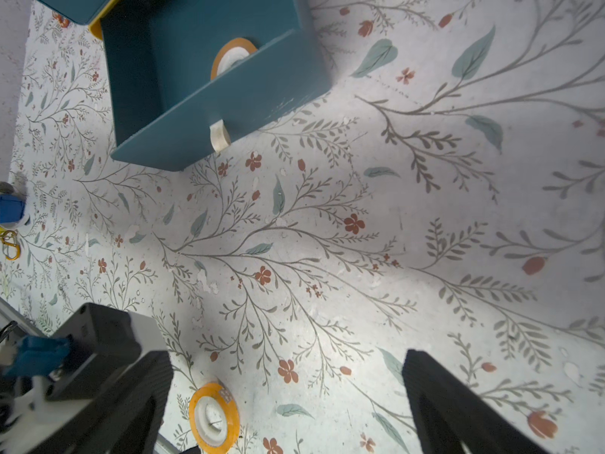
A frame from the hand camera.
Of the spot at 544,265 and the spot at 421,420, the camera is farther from the spot at 544,265.
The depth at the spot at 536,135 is 0.155 m.
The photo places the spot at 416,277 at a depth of 0.177 m.
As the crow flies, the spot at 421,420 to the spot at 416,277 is 0.098 m.
